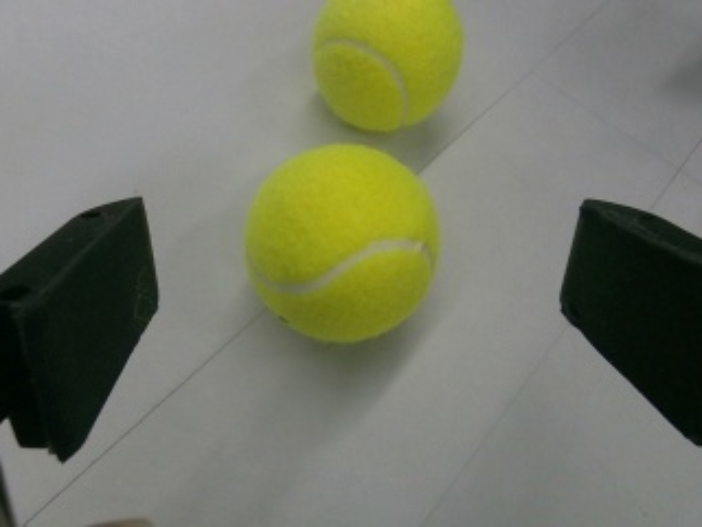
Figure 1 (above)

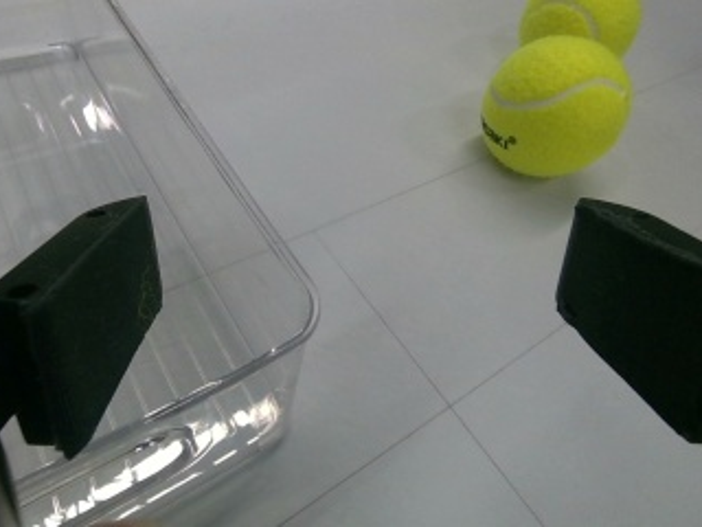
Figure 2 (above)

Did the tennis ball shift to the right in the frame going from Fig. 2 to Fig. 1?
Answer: no
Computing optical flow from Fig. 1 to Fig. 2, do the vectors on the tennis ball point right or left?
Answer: right
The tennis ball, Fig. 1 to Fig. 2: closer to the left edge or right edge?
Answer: right edge
